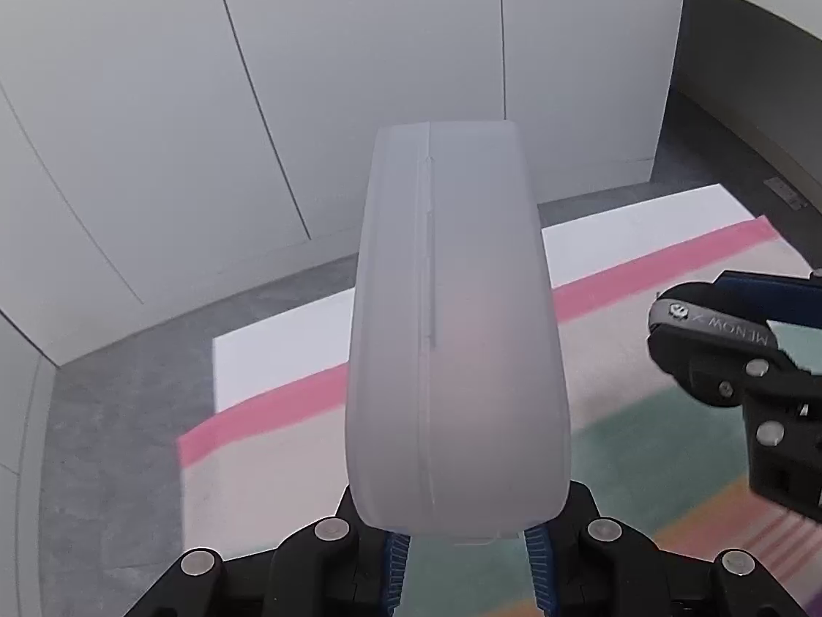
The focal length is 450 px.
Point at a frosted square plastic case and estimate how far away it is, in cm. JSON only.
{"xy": [456, 419], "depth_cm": 6.6}
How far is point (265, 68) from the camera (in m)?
0.629
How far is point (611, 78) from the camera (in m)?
0.852
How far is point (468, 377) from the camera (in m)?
0.069
